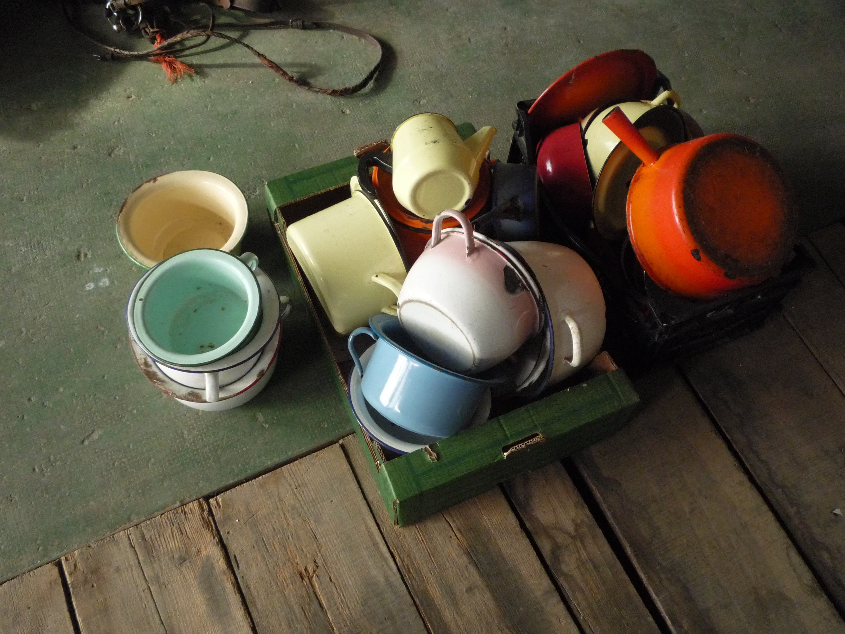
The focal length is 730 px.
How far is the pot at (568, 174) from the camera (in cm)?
131.9
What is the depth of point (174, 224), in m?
1.284
